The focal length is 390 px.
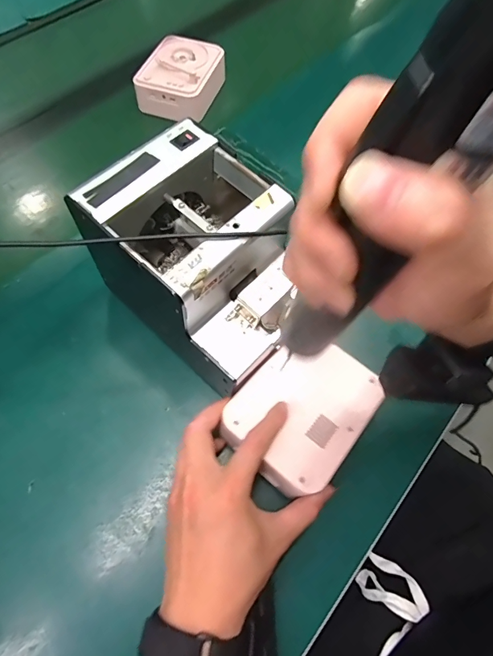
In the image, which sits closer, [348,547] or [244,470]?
[244,470]

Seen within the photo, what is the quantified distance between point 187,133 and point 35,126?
674 mm

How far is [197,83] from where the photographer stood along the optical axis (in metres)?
0.524

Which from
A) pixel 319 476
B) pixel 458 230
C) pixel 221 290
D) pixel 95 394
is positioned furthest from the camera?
pixel 95 394

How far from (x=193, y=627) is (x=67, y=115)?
3.080 ft

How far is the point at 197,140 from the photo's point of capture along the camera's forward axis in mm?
313

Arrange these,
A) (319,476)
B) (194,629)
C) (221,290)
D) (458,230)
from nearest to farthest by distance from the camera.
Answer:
1. (458,230)
2. (194,629)
3. (319,476)
4. (221,290)

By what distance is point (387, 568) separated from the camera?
406 millimetres

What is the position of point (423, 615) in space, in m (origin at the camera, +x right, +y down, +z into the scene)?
(0.170, 0.277, 0.372)

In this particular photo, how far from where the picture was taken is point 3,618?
0.302 m

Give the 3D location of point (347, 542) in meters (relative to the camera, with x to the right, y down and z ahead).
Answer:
(0.094, 0.201, 0.361)

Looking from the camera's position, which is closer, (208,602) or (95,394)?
(208,602)

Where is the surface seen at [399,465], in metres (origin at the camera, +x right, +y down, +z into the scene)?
(0.153, 0.137, 0.384)

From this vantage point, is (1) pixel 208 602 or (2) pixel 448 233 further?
(1) pixel 208 602

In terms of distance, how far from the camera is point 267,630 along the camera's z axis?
0.926 feet

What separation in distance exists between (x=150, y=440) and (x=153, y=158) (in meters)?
0.247

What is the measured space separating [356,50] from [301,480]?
1.301m

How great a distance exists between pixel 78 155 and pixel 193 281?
785 millimetres

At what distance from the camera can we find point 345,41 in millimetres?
1141

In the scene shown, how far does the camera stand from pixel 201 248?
274 millimetres

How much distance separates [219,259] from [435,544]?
0.402 m

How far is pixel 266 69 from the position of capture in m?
1.222

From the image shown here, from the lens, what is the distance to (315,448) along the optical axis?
311 mm
